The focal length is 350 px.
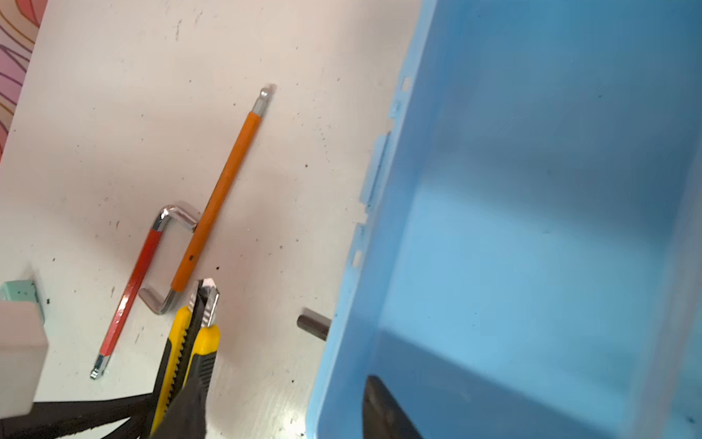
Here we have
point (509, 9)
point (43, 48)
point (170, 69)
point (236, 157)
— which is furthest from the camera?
point (43, 48)

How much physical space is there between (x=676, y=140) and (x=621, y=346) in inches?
3.76

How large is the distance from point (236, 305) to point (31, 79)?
1.552ft

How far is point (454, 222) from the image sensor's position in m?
0.227

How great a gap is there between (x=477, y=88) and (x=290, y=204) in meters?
0.142

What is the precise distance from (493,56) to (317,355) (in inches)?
8.29

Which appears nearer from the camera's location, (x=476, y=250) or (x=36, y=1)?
(x=476, y=250)

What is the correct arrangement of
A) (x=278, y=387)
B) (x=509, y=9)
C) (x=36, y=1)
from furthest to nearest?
(x=36, y=1)
(x=278, y=387)
(x=509, y=9)

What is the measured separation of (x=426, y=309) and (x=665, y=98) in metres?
0.152

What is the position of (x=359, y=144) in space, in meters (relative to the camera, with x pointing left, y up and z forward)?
(-0.004, 0.050, 0.253)

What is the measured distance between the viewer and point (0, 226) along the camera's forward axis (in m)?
0.402

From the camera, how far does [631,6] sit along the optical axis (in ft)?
0.696

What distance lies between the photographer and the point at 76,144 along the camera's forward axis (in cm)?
36.2

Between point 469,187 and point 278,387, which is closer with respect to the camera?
point 469,187

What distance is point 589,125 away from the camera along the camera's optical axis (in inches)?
8.38

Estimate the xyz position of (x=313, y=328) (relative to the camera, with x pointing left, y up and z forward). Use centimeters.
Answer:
(2.8, -6.9, 24.2)

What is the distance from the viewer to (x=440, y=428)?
21.9 centimetres

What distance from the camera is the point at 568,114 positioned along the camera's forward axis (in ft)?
0.708

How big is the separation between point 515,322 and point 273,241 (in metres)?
0.159

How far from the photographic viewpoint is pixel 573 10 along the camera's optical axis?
219 mm

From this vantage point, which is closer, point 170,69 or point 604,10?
point 604,10

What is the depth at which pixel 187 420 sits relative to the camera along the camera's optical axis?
7.4cm

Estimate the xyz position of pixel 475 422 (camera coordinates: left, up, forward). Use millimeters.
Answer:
(-64, -102, 215)
